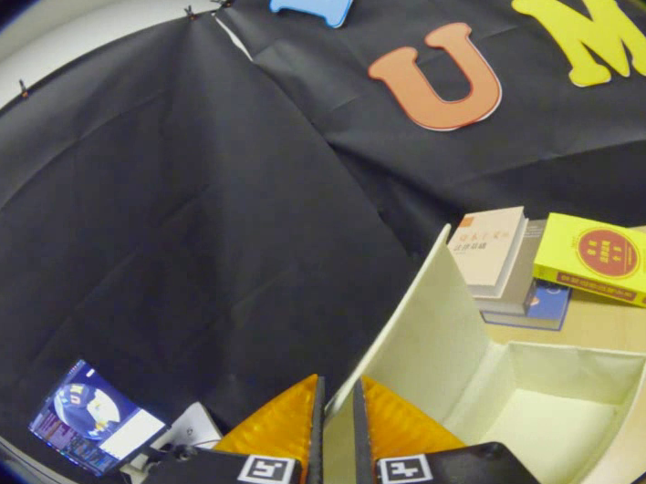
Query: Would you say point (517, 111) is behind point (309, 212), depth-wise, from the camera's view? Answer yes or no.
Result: No
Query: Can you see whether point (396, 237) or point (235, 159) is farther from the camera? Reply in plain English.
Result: Point (396, 237) is the more distant one.
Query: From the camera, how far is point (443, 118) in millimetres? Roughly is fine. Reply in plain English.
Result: Depth: 690mm.
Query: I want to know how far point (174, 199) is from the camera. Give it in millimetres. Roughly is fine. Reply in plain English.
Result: 724mm from the camera.
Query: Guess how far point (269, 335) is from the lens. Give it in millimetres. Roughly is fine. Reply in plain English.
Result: Depth: 820mm.
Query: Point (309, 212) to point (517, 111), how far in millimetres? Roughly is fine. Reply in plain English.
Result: roughly 675mm
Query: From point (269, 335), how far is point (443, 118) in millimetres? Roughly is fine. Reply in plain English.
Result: About 867mm, straight-line.
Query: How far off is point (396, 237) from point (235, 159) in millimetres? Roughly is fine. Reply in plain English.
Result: 607mm
